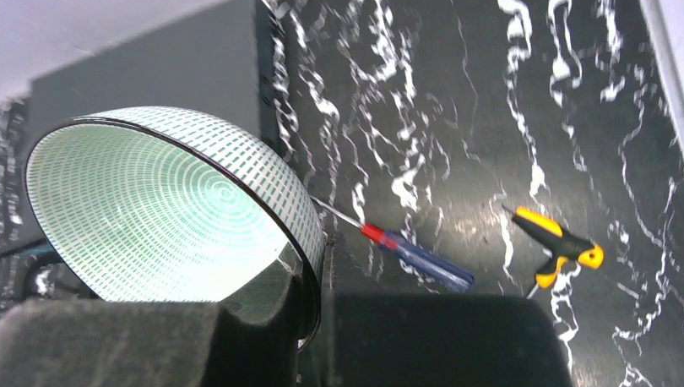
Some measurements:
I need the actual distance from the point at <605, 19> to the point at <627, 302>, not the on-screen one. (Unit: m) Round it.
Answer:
Around 0.26 m.
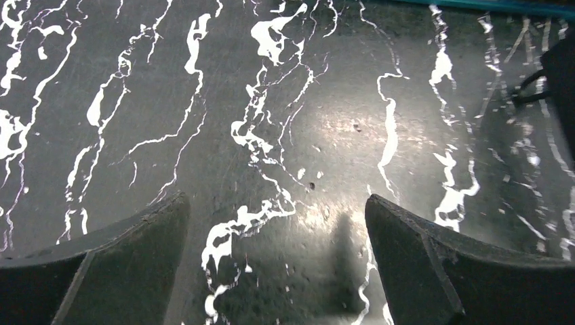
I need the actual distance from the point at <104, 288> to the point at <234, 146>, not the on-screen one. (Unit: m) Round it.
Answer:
Around 0.12 m.
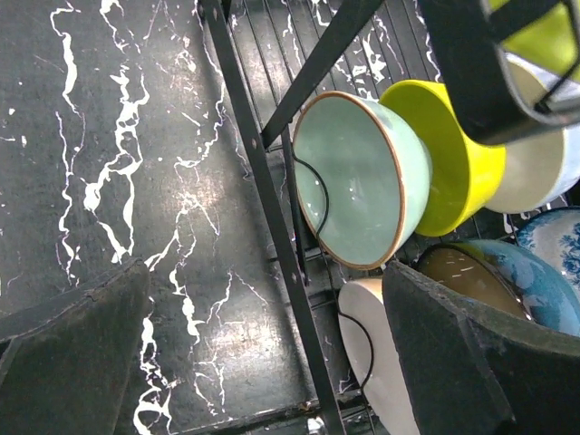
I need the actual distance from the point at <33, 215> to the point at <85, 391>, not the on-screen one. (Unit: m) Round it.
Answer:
Around 0.23 m.
